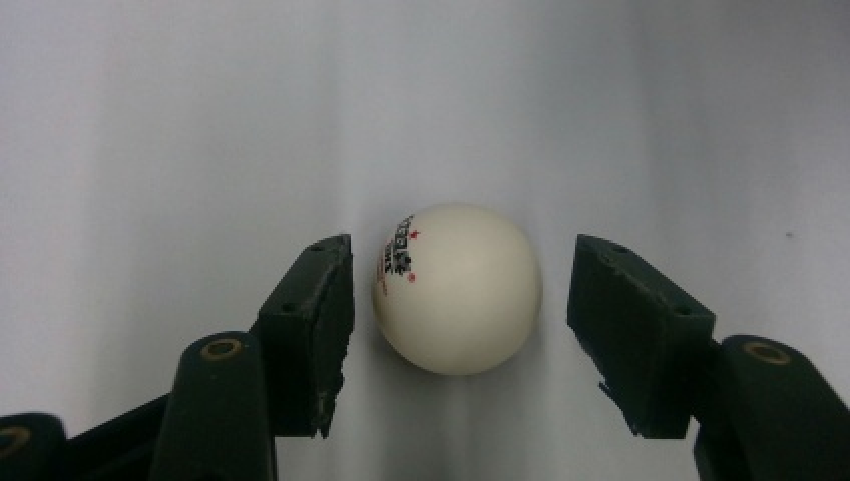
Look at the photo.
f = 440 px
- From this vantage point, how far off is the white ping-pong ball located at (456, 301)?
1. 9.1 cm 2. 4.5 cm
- 1
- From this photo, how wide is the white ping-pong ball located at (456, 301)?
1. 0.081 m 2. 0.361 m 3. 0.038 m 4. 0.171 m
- 3
